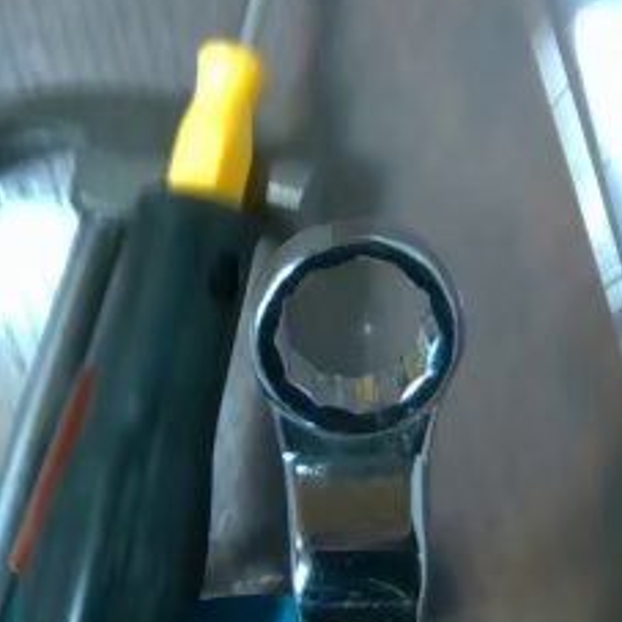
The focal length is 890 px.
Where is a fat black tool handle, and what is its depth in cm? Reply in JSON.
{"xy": [119, 543], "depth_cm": 11.0}
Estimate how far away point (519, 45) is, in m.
0.15
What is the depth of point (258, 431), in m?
0.15
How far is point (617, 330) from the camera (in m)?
0.15
